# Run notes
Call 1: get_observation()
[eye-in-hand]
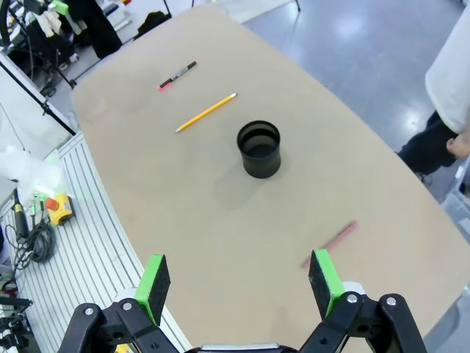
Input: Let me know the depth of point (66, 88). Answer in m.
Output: about 2.237 m
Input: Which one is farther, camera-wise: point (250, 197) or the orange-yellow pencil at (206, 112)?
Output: the orange-yellow pencil at (206, 112)
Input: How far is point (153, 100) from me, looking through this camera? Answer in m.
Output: about 0.703 m
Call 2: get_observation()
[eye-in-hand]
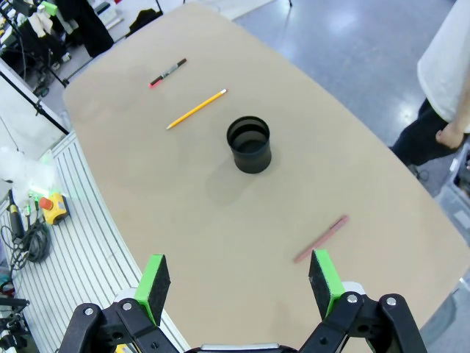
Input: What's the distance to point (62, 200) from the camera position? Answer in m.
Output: about 0.760 m
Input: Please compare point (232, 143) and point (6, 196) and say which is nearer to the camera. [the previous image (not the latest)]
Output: point (232, 143)
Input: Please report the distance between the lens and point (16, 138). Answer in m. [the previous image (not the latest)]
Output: about 0.985 m
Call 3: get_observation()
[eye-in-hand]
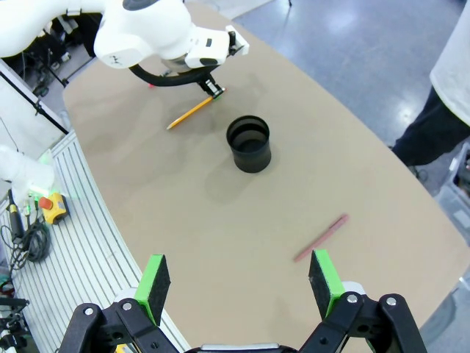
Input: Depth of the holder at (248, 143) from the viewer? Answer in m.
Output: about 0.559 m
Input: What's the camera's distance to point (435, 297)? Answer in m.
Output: about 0.410 m
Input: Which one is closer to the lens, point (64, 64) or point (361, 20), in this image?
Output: point (361, 20)
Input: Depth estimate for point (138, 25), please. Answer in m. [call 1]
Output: about 2.384 m
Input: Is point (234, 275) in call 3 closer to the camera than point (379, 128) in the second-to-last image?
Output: yes
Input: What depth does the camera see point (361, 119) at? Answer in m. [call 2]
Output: about 1.589 m
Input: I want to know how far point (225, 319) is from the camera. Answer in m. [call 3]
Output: about 0.477 m
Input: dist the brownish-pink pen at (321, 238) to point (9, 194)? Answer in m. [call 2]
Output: about 1.153 m
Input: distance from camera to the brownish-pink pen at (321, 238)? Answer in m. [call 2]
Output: about 0.498 m
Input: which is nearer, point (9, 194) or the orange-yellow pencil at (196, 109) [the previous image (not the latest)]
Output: the orange-yellow pencil at (196, 109)
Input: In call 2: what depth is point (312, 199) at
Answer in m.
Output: about 0.530 m
